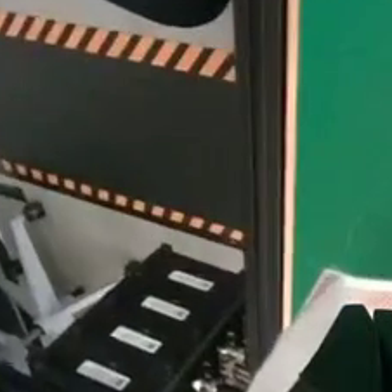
Euclidean distance pixel (327, 264) to the dark frame rail at (260, 128) = 0.067 metres
Euclidean distance pixel (143, 186) to pixel (146, 160) = 0.094 metres
Euclidean distance pixel (163, 387) to pixel (106, 153) = 1.232 metres
Euclidean distance pixel (327, 136) to pixel (1, 174) = 1.935 metres
depth of the dark frame rail at (260, 128) = 0.231 metres
sensor-to-pixel (146, 160) distance = 1.583 metres
camera range to pixel (143, 186) = 1.646 metres
